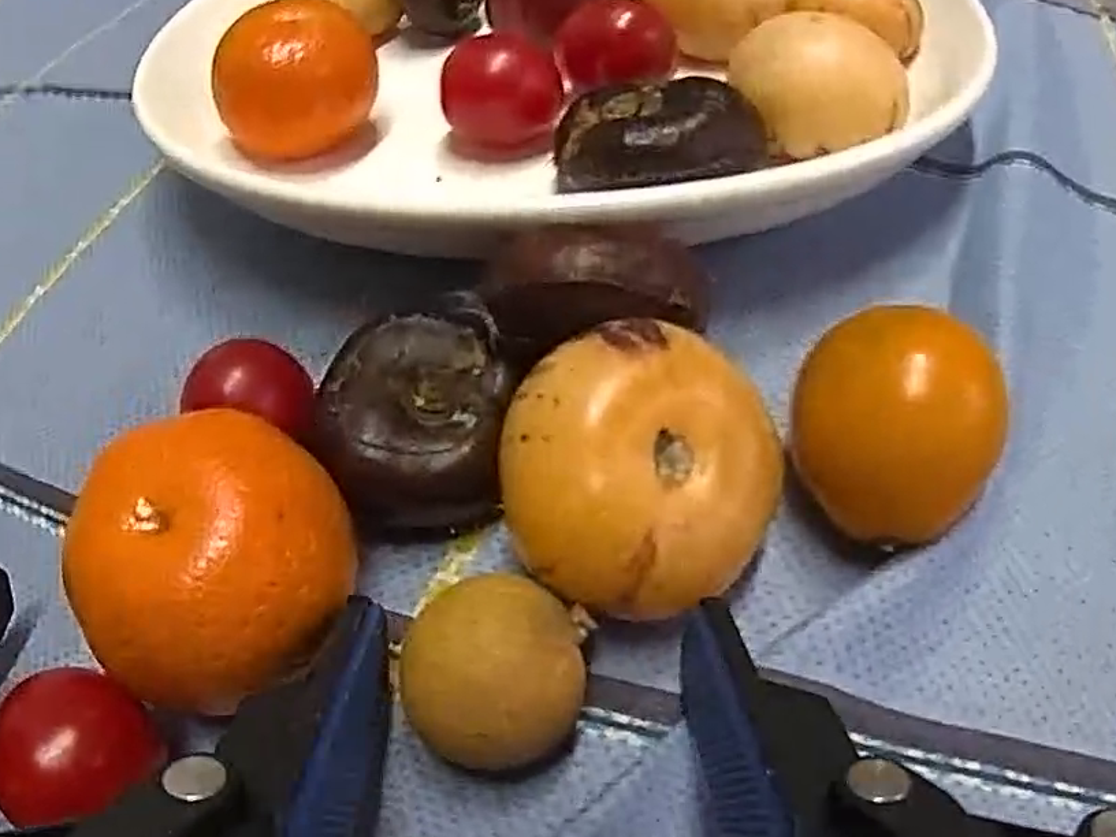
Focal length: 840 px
**What 3D move in camera directions (left/right, up/down, forward/back) takes the small tan fruit at (x=497, y=672) to the position of the big yellow fruit at (x=640, y=471)? Report lengths in centimetres. Roughly is fine.**
2 centimetres right, 3 centimetres up, 1 centimetre forward

**State which way the mandarin must move sideways for it to be horizontally centred in the photo.**
right

**Is the small tan fruit at (x=497, y=672) too wide to be grasped by fingers that can open only to 6.2 centimetres?**
no

**Moving the mandarin toward the white oval plate at (x=408, y=211): up or down, as seen in the picture?**
up

